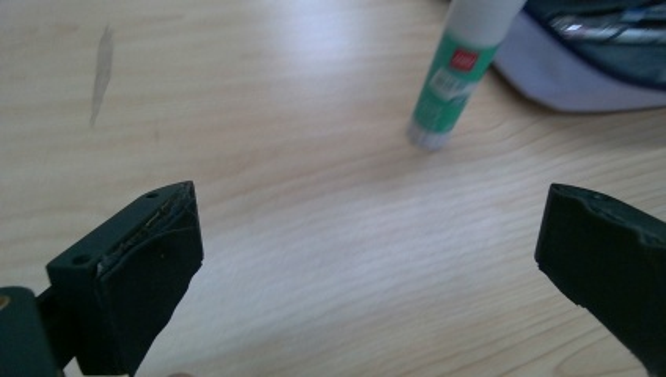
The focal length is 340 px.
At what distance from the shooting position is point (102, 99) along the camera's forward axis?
0.202 m

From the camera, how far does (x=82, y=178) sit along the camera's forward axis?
6.89 inches

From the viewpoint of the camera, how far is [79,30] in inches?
9.10

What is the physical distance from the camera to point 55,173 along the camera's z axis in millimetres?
175

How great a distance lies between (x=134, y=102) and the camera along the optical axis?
20.2cm

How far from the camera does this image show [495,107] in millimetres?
220

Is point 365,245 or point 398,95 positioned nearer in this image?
point 365,245

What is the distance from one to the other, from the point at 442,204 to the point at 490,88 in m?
0.102

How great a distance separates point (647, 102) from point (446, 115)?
129mm

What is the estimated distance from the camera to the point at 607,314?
68mm

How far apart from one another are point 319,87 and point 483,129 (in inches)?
4.15

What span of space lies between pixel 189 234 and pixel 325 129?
0.443ft

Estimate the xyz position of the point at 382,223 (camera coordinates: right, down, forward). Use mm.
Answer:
(26, 18, 173)

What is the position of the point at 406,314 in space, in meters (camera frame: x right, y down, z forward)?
(0.033, 0.057, 0.151)

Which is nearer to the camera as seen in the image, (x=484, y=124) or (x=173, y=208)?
(x=173, y=208)

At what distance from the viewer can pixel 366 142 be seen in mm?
198

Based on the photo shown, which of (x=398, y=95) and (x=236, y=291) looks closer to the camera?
(x=236, y=291)

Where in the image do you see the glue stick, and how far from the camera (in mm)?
(454,74), 153 mm
